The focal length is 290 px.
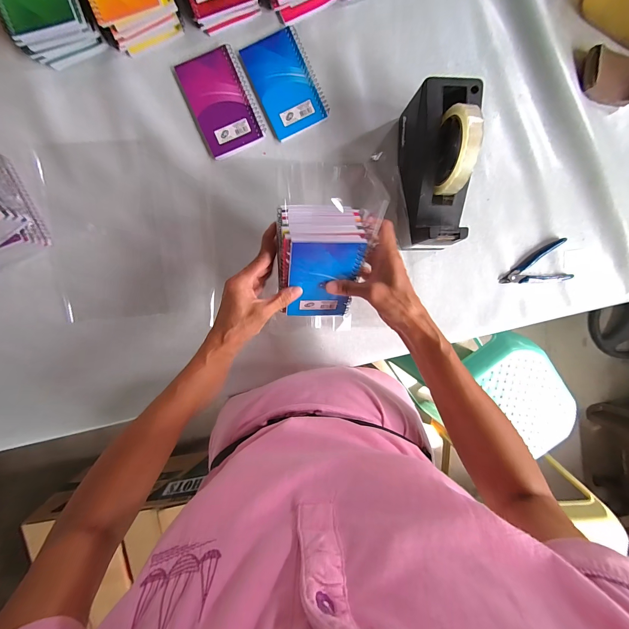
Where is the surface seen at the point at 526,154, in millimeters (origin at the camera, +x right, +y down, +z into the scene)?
(346, -261, 472)

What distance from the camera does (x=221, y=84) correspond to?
16.43 inches

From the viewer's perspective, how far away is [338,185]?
44.4 cm

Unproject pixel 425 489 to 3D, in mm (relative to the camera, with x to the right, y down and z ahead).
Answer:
(75, 117, 194)

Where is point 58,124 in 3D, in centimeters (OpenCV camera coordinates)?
(-36.0, -26.7, 40.7)

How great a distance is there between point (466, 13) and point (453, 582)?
2.218ft

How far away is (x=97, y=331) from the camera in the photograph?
45.6 centimetres

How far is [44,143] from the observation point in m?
0.412

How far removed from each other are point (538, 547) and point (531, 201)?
0.503 metres

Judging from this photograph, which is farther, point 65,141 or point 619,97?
point 619,97

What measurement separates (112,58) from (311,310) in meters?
0.455

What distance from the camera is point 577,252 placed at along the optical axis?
0.496m

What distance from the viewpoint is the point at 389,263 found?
0.330 m

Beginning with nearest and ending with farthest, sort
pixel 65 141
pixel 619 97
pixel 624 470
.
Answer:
1. pixel 65 141
2. pixel 619 97
3. pixel 624 470

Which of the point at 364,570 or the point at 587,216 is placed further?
the point at 587,216

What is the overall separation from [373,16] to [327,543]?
2.093 ft

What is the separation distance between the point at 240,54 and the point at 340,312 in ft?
1.311

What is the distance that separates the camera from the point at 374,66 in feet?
1.431

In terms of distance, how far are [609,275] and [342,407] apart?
1.793 ft

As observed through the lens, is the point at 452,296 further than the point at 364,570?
Yes

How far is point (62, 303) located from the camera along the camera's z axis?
1.426ft

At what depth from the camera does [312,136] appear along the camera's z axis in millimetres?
441

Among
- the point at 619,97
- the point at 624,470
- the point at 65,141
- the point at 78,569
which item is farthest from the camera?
the point at 624,470
